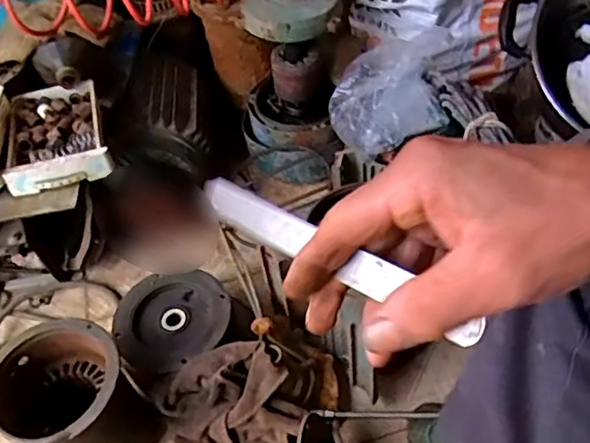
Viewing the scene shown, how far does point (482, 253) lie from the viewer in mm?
212

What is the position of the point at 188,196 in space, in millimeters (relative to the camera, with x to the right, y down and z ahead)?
(-170, -41, 944)

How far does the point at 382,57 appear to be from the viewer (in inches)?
34.31

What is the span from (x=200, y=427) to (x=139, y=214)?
38.5cm

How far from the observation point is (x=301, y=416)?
684mm

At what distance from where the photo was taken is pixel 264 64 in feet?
3.500

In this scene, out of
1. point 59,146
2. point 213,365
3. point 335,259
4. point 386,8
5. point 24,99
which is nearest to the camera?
point 335,259

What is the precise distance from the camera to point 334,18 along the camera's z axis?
0.824m

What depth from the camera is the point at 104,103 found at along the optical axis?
88.5 centimetres

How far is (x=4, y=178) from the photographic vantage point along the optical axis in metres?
0.746

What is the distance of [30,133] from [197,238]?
314 mm

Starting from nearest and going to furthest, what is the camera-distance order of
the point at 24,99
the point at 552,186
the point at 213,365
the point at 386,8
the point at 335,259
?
the point at 552,186
the point at 335,259
the point at 213,365
the point at 24,99
the point at 386,8

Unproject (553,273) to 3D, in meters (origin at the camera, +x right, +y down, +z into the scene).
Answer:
(0.093, 0.019, 0.208)

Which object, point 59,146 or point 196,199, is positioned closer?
point 59,146

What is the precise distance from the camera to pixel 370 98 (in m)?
0.844

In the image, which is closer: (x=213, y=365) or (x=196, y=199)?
(x=213, y=365)

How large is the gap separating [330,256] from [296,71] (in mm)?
723

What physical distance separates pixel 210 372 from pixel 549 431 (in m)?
0.376

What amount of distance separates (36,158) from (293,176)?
41.0cm

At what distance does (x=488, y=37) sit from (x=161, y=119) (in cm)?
57.2

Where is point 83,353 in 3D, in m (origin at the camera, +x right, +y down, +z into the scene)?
(-0.251, 0.156, 0.706)

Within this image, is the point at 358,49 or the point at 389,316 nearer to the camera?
the point at 389,316

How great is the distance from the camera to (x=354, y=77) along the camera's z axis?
859mm
